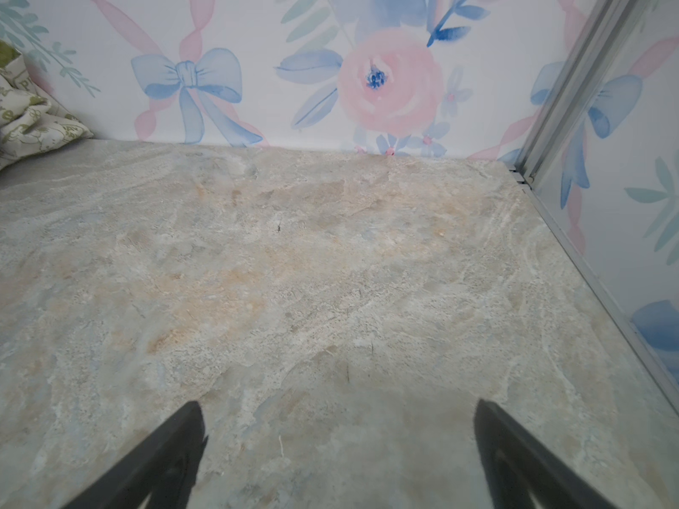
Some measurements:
In camera coordinates, the surface at x=623, y=396 has a depth of 208 millimetres.
The distance between the lens and the surface at x=537, y=164 is 428 millimetres.
The scene depth at the surface at x=420, y=255 is 290 millimetres.
The depth of the surface at x=554, y=363 is 222 millimetres.
The surface at x=274, y=177 is farther from the camera than the surface at x=46, y=478 by 200 millimetres.
Seen from the camera, the surface at x=126, y=95 lies at a depth of 401 millimetres.
Measured in 3D, the distance from the surface at x=623, y=396 to the surface at x=46, y=478 is 380 millimetres.
